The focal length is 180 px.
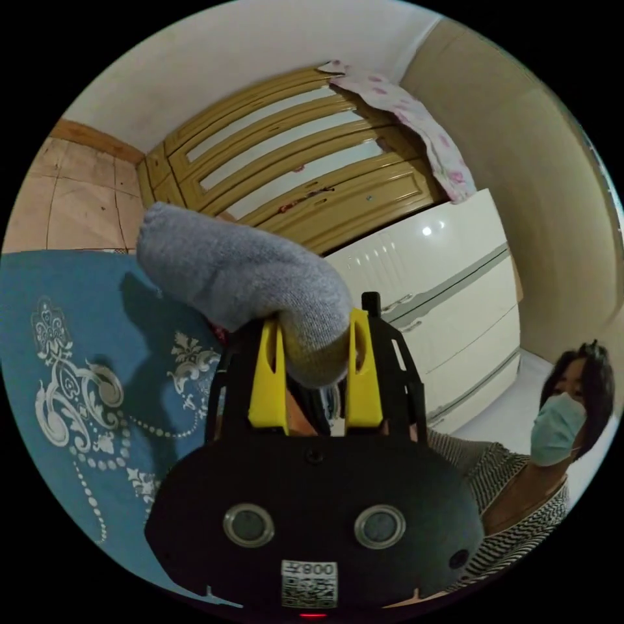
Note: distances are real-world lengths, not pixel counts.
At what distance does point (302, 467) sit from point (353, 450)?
0.055 ft

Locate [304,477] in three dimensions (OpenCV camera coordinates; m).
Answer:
(-0.003, 0.047, 0.041)

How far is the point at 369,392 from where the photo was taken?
2.80 inches

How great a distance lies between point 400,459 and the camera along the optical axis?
0.143 ft

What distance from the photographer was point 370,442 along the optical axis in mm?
50

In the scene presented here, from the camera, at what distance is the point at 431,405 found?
143.1 centimetres

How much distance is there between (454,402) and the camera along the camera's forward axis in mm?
1447

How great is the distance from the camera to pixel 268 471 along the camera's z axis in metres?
0.042

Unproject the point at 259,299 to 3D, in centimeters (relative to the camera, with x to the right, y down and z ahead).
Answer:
(-2.9, -0.9, 9.4)

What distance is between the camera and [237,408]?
0.066m

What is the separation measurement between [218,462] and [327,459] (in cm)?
3.6

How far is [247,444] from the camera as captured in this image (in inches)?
1.92

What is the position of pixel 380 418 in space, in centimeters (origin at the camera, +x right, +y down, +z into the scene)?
(2.6, 3.9, 6.2)

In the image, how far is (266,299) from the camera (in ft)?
0.307
